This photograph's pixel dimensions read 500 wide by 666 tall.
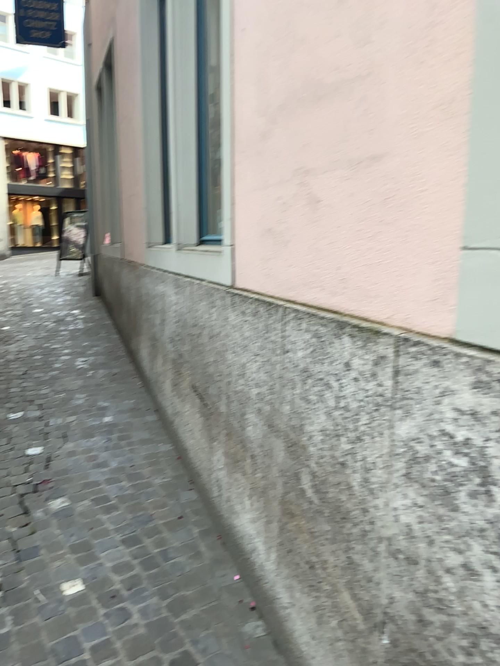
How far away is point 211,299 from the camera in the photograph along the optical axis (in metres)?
2.45

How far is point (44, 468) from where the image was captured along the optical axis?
3.18 metres

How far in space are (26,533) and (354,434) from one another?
6.34 ft

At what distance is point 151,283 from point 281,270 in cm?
209

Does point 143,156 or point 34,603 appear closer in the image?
point 34,603

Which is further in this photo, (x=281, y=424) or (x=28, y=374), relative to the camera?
(x=28, y=374)

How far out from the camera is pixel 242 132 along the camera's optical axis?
2.08m

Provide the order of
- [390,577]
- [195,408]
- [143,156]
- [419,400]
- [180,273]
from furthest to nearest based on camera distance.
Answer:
1. [143,156]
2. [180,273]
3. [195,408]
4. [390,577]
5. [419,400]

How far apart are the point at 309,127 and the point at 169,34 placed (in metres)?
2.68

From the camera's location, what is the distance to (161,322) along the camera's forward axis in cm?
343

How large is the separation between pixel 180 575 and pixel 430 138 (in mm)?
1936

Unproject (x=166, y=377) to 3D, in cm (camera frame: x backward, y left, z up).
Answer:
(-332, 49, -31)

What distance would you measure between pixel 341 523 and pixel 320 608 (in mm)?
303

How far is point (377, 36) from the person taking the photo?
125cm

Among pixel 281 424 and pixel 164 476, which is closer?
pixel 281 424

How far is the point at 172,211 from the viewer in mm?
3842

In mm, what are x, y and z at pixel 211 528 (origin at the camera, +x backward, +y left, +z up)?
(-2557, 175, -935)

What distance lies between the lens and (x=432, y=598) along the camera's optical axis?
1104 mm

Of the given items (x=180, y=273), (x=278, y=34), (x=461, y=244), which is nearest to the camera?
(x=461, y=244)

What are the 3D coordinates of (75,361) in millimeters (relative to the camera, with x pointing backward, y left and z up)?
(-4992, 1562, -324)

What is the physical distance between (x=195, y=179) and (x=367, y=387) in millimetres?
2349

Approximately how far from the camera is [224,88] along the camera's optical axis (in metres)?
2.38

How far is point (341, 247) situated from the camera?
144 centimetres
